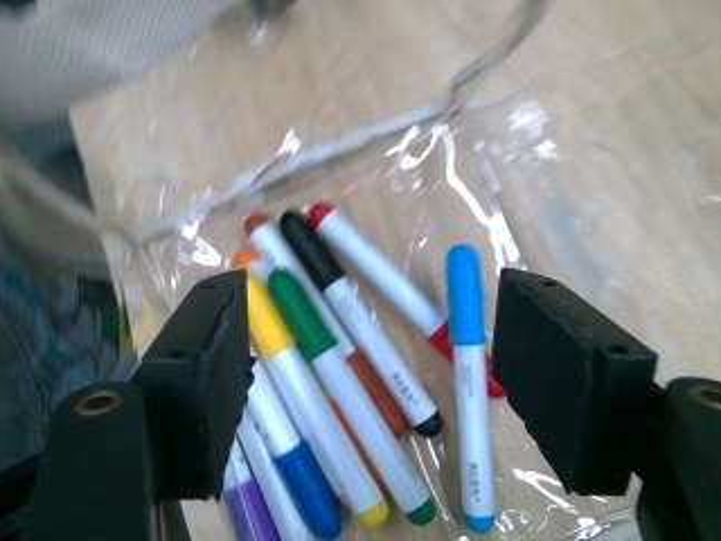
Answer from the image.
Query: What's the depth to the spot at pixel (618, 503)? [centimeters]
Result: 24.8
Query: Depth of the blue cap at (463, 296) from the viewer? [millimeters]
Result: 232
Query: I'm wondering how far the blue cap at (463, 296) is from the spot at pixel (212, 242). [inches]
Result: 5.3
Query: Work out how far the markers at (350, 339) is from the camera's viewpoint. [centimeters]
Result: 24.5
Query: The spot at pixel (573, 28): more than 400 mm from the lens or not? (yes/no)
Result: no
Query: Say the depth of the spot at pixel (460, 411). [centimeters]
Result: 23.3
